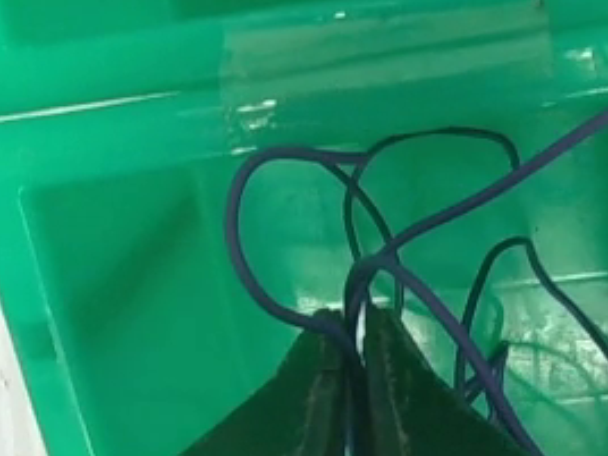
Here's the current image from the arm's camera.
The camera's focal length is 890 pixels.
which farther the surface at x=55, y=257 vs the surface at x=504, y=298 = The surface at x=504, y=298.
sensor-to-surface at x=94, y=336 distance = 15 cm.
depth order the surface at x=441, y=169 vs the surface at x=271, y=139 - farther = The surface at x=441, y=169.
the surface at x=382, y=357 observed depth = 12 cm.
